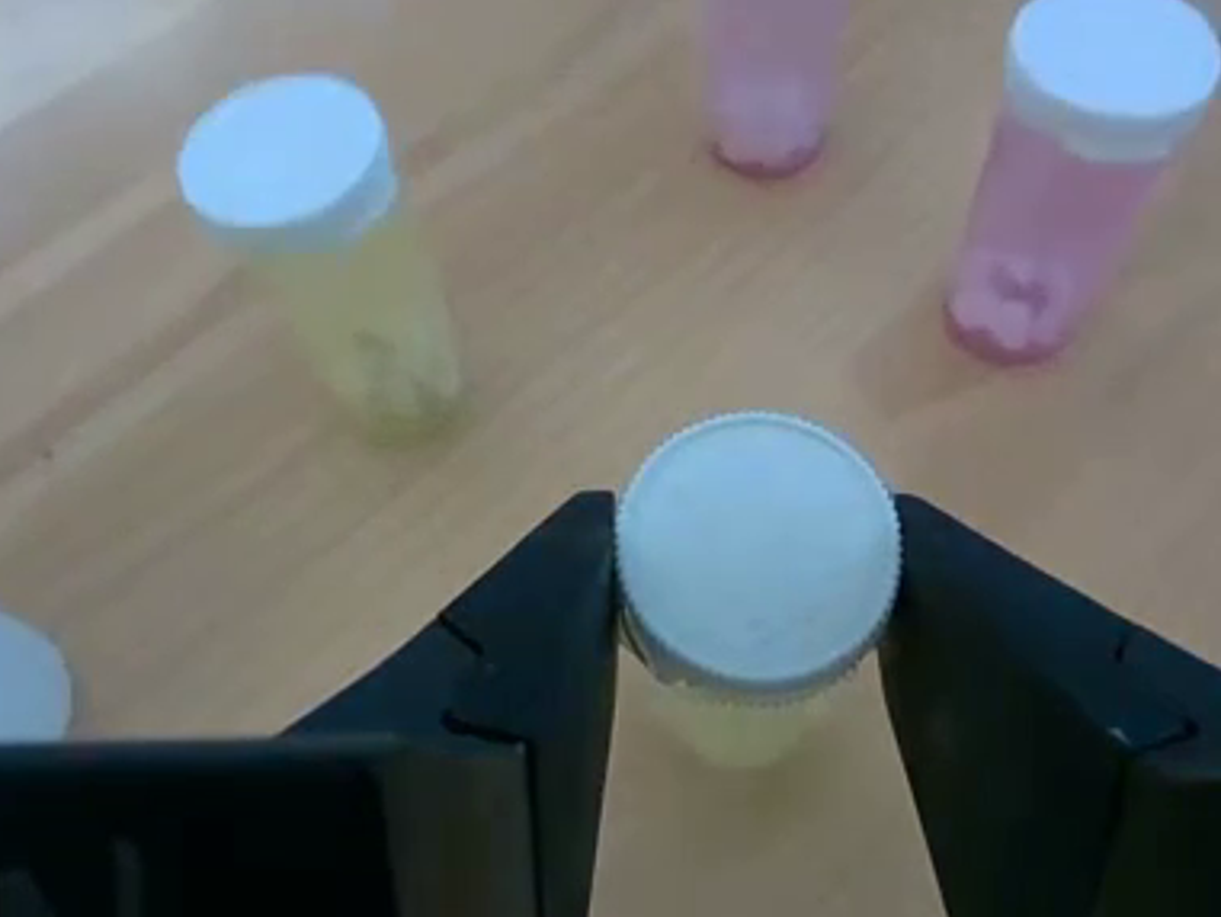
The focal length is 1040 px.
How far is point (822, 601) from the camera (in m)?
0.10
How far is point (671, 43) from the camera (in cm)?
22.7
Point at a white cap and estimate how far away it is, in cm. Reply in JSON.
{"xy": [754, 553], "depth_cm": 9.9}
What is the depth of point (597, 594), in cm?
8.5
